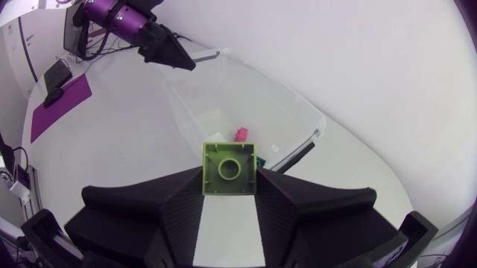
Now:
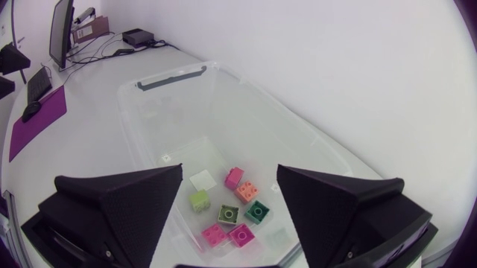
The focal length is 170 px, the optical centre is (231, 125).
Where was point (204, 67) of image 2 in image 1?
[218, 52]
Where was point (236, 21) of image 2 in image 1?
[242, 15]
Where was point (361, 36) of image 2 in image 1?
[346, 26]
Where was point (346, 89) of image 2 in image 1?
[335, 71]
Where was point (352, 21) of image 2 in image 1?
[337, 13]
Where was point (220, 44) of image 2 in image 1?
[228, 35]
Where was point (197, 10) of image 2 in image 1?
[207, 6]
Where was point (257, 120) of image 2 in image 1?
[257, 89]
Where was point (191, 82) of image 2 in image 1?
[208, 63]
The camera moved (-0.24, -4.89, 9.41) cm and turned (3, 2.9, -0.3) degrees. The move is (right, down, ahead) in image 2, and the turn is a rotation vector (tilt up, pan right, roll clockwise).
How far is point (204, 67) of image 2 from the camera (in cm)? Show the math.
Same point in image 1: (218, 52)
Lens distortion: too large to triangulate
Depth: about 27.6 cm
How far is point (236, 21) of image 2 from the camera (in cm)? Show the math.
Same point in image 1: (242, 15)
Lens distortion: too large to triangulate
Depth: about 49.0 cm
